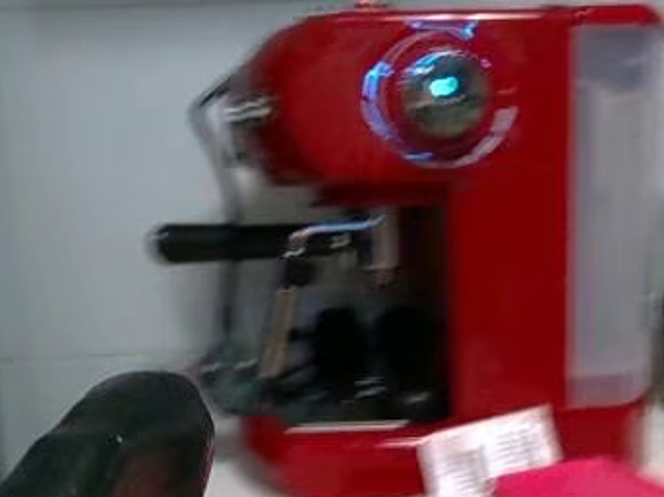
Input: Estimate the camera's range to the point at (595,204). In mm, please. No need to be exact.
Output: 442 mm
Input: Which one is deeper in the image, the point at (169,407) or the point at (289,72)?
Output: the point at (289,72)
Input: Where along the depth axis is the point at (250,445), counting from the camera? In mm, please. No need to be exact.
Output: 490 mm
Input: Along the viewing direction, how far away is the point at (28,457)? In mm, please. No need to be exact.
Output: 74 mm
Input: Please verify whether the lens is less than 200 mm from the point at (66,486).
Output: yes
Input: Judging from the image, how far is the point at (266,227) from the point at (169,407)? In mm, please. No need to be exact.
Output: 452 mm
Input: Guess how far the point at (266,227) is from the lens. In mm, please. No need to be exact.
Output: 537 mm
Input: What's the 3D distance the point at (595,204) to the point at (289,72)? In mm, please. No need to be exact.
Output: 185 mm
